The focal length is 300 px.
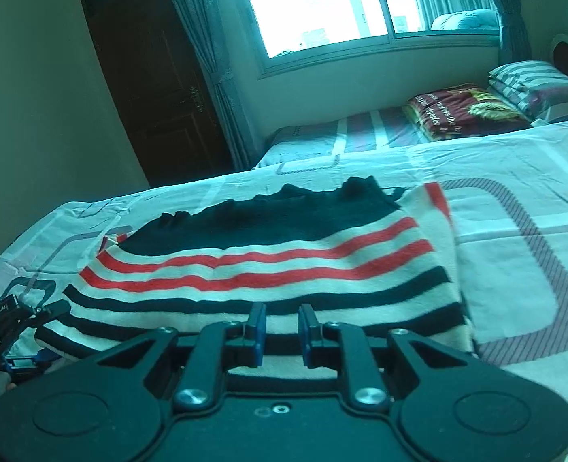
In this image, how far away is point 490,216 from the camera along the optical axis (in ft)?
0.857

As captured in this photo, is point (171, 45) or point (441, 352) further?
point (171, 45)

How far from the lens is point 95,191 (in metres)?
1.886

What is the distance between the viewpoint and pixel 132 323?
25.6 centimetres

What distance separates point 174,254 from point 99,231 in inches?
12.33

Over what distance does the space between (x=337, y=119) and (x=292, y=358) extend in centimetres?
179.3

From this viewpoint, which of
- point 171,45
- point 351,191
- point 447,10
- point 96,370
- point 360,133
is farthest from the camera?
point 447,10

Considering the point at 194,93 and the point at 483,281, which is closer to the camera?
the point at 483,281

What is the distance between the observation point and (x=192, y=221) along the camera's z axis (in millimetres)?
407

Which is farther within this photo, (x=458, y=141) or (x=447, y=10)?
(x=447, y=10)

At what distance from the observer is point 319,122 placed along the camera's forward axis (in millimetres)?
1811

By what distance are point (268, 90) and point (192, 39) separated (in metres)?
0.589

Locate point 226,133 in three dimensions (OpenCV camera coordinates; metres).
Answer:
(-0.374, -0.637, 1.881)

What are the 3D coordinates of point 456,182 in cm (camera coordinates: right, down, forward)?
(21.5, -6.2, 33.0)

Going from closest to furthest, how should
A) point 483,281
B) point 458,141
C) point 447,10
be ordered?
point 483,281
point 458,141
point 447,10

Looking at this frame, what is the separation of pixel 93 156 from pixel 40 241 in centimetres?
160.8

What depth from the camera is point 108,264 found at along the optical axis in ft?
1.177

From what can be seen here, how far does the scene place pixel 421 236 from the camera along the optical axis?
0.236 m

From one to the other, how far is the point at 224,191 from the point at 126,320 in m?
0.285

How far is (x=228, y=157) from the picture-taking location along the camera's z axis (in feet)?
6.744

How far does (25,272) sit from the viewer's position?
49.4 centimetres

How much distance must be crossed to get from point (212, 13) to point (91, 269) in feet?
5.595

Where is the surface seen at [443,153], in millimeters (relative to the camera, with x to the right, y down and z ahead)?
(239, -117, 399)
